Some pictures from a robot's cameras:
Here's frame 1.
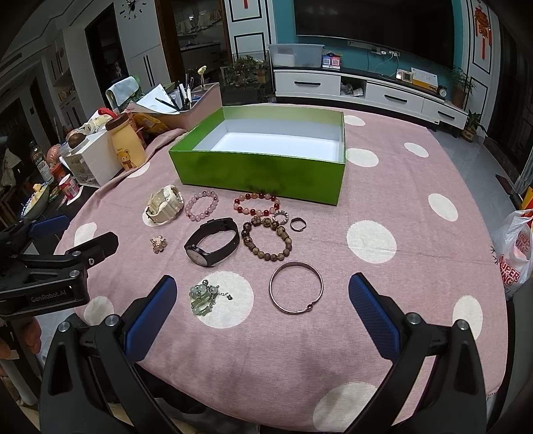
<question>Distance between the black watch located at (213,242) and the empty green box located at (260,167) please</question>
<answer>approx. 11.9 centimeters</answer>
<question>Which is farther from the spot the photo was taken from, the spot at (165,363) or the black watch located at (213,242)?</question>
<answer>the black watch located at (213,242)</answer>
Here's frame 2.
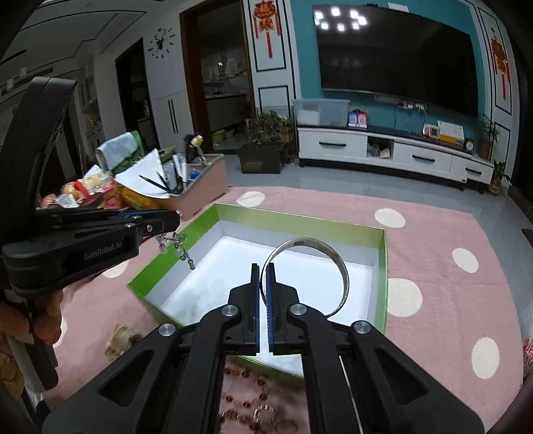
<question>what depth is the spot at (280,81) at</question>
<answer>approx. 170.4 centimeters</answer>
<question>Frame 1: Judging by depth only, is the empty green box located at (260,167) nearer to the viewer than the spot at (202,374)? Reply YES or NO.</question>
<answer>NO</answer>
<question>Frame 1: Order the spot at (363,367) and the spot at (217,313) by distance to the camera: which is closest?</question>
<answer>the spot at (363,367)</answer>
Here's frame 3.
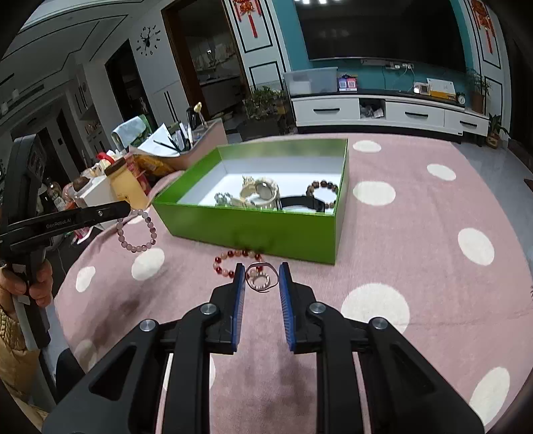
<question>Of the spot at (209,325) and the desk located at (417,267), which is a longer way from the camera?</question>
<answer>the desk located at (417,267)</answer>
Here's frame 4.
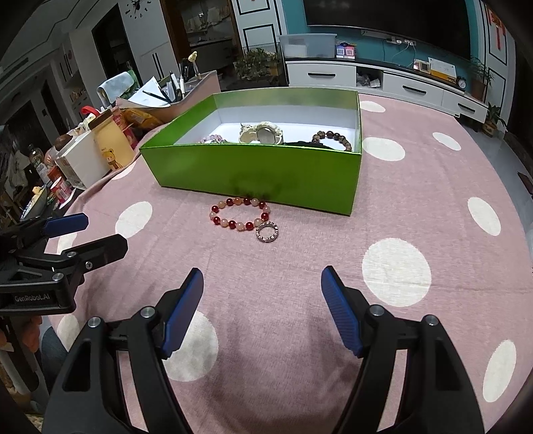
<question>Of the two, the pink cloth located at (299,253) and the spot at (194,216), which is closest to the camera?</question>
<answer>the pink cloth located at (299,253)</answer>
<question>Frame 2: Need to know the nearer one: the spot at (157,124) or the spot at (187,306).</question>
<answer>the spot at (187,306)</answer>
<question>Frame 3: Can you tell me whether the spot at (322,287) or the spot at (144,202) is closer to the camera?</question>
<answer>the spot at (322,287)</answer>
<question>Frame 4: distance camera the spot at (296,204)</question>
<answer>approx. 21.4 centimeters</answer>
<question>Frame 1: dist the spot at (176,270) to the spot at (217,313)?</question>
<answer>approx. 8.2 centimeters</answer>
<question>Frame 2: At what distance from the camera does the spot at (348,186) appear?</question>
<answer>approx. 147.8 centimeters</answer>
